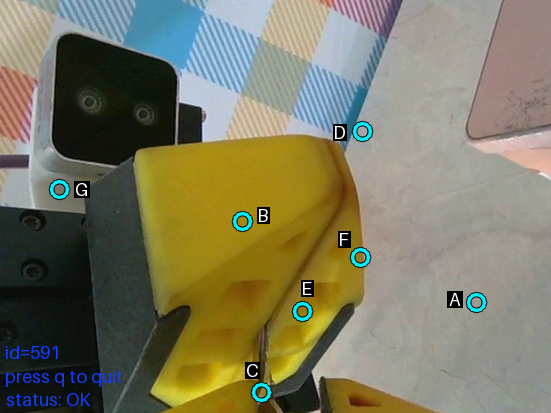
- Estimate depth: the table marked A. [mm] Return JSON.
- {"result_mm": 347}
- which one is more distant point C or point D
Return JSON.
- {"result": "point D"}
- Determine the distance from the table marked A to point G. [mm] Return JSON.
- {"result_mm": 312}
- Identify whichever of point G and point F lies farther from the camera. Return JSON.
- {"result": "point G"}
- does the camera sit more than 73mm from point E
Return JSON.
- {"result": true}
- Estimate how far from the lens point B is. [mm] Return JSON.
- {"result_mm": 79}
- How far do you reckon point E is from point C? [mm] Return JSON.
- {"result_mm": 19}
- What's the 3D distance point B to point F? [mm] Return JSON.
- {"result_mm": 29}
